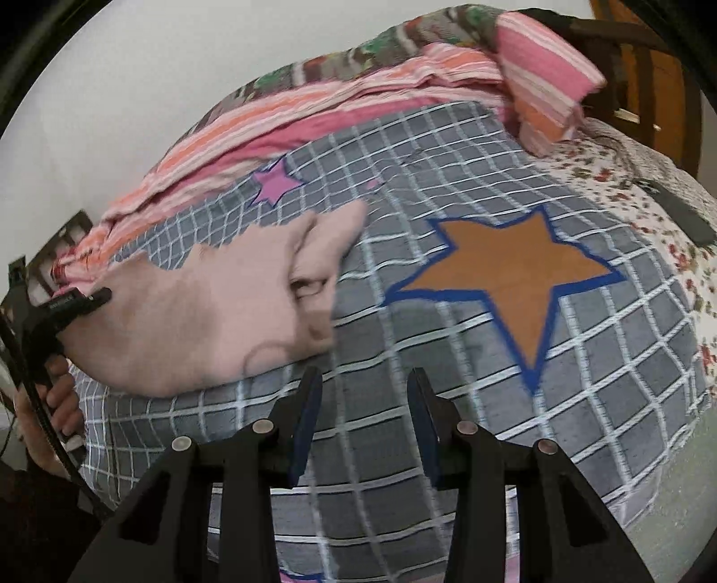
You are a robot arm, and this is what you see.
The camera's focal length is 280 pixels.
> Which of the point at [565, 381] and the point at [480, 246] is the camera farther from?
the point at [480, 246]
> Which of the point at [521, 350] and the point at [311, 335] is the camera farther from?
the point at [311, 335]
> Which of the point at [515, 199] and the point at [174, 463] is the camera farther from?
the point at [515, 199]
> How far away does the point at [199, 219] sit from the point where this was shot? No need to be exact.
487 millimetres
